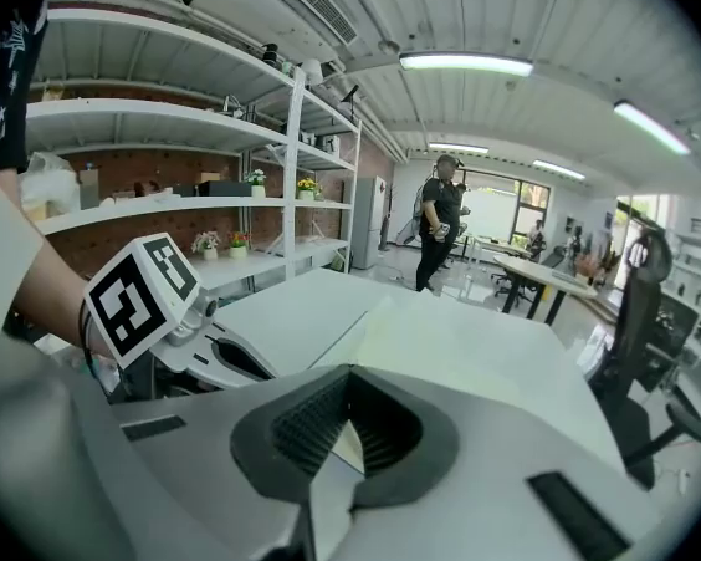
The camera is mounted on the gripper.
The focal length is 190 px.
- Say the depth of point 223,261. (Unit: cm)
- 115.3 cm.
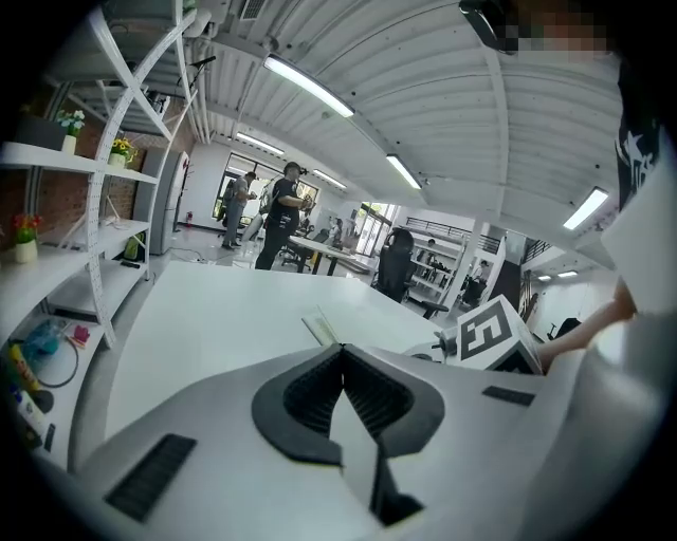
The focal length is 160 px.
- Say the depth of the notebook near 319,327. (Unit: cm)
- 33.0 cm.
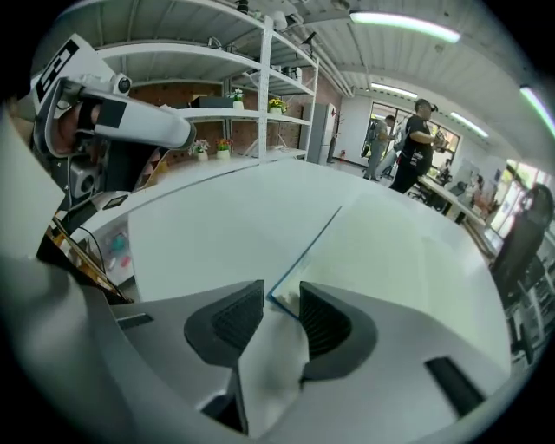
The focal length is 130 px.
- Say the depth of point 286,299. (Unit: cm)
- 10.4 cm.
